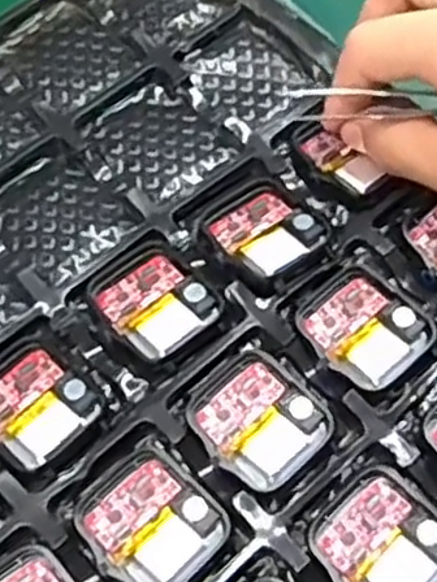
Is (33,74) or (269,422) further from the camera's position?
(33,74)

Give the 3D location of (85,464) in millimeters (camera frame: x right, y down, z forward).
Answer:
(-43, 56, 272)

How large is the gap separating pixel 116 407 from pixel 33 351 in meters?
0.036

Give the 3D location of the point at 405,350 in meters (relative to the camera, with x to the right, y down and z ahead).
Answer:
(0.064, 0.020, 0.282)

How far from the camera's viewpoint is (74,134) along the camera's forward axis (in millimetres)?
333

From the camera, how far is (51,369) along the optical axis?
0.957 feet

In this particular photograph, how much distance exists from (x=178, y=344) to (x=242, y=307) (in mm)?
26

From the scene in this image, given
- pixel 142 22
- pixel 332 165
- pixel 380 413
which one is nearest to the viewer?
pixel 380 413

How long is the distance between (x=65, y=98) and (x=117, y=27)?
0.040m

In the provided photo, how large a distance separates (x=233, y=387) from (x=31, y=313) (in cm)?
7.7

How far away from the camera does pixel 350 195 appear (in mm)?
314

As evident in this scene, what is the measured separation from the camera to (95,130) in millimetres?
341

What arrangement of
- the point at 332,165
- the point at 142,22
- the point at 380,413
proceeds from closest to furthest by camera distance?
the point at 380,413, the point at 332,165, the point at 142,22

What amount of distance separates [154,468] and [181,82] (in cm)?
16.0

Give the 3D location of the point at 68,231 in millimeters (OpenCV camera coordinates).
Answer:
(-56, -22, 322)

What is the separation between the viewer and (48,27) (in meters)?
0.367

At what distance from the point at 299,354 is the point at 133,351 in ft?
0.188

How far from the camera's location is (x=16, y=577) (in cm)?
25.6

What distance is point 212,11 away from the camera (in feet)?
1.182

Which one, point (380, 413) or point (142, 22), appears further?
point (142, 22)

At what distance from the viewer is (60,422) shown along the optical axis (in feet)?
0.919

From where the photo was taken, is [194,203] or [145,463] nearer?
[145,463]

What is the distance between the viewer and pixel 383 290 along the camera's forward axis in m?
0.293
